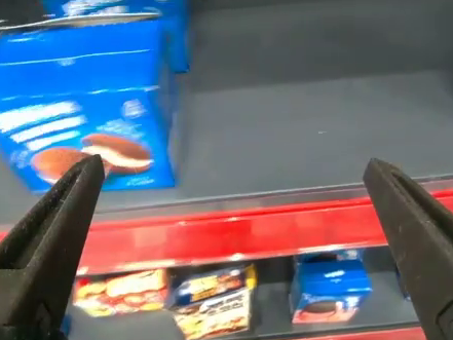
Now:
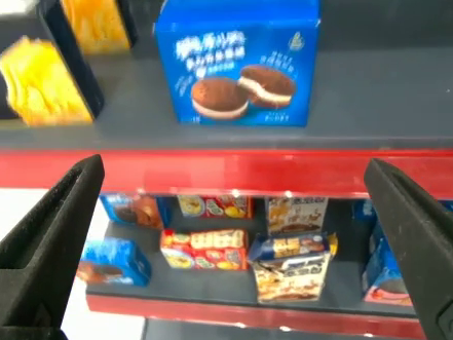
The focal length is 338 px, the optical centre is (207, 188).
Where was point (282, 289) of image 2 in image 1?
[209, 327]
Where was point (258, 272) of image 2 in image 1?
[178, 317]
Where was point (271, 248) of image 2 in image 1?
[188, 290]
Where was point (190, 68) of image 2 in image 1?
[20, 143]
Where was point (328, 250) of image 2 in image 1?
[244, 286]
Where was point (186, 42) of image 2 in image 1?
[5, 117]
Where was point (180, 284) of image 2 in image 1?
[101, 334]
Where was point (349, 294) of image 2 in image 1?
[278, 320]
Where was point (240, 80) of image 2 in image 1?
[85, 150]
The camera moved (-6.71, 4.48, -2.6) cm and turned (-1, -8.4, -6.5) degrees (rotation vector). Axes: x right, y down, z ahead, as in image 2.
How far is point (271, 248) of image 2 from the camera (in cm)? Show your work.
In image 1: (188, 290)
Lens distortion: small
Corrected for the turn = (188, 290) rotated by (1, 8.4, 6.5) degrees = (226, 284)
Shift in x = 226 - 271 = -45 px
Pixels from centre = 226 - 207 = 19 px
Depth = (focal length · move right - pixels from centre · move ahead) / shift = (338 · (-6.71) - 19 · (-2.6)) / (-45) = (-2267.98 - (-49.4)) / (-45) = -2218.58 / (-45) = 49.3 cm
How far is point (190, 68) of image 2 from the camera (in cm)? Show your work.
In image 1: (20, 143)
Lens distortion: small
Corrected for the turn = (20, 143) rotated by (1, 8.4, 6.5) degrees = (86, 123)
Shift in x = 86 - 190 = -104 px
Pixels from centre = 86 - 207 = -121 px
Depth = (focal length · move right - pixels from centre · move ahead) / shift = (338 · (-6.71) - (-121) · (-2.6)) / (-104) = (-2267.98 - 314.6) / (-104) = -2582.58 / (-104) = 24.8 cm
